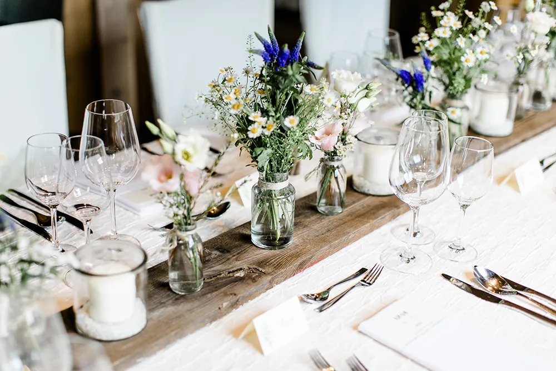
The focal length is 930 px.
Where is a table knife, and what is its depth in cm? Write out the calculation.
Position in the image: (60, 213)
Edge pixels: (9, 189), (92, 231)
Size in pixels = sqrt((92 - 9)^2 + (231 - 189)^2) = 93 px
Physical size: about 15.1 cm
Depth = focal length * physical size / size in pixels = 930 * 15.1 / 93 = 151.0 cm
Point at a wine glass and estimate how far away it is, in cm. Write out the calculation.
Position in the image: (417, 182)
Edge pixels: (405, 272), (426, 117)
Size in pixels = sqrt((426 - 405)^2 + (272 - 117)^2) = 156 px
Physical size: about 23.5 cm
Depth = focal length * physical size / size in pixels = 930 * 23.5 / 156 = 140.1 cm
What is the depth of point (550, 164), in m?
1.789
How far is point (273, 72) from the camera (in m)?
1.278
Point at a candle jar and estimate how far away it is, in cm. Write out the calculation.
Position in the image: (110, 290)
Edge pixels: (108, 340), (112, 241)
Size in pixels = sqrt((112 - 108)^2 + (340 - 241)^2) = 99 px
Physical size: about 12.7 cm
Depth = focal length * physical size / size in pixels = 930 * 12.7 / 99 = 119.3 cm
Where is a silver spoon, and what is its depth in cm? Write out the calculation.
Position in the image: (208, 216)
Edge pixels: (153, 228), (229, 207)
Size in pixels = sqrt((229 - 153)^2 + (228 - 207)^2) = 79 px
Physical size: about 13.1 cm
Depth = focal length * physical size / size in pixels = 930 * 13.1 / 79 = 154.2 cm
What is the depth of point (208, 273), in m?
1.338
